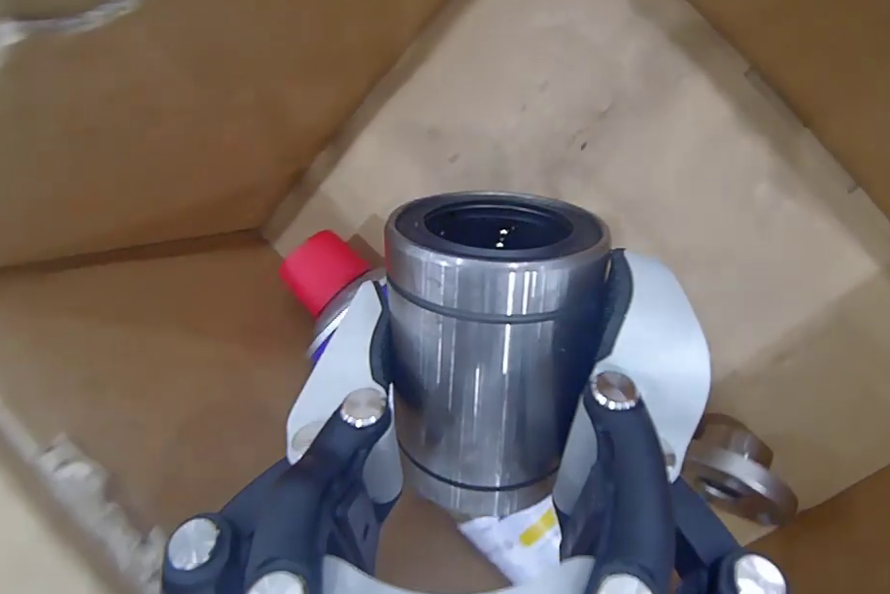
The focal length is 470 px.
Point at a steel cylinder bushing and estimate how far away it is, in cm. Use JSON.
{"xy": [489, 336], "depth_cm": 9.3}
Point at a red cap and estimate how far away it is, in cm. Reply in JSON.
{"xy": [322, 273], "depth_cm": 19.6}
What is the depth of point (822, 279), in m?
0.195
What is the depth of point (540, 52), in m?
0.201
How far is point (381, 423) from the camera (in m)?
0.087
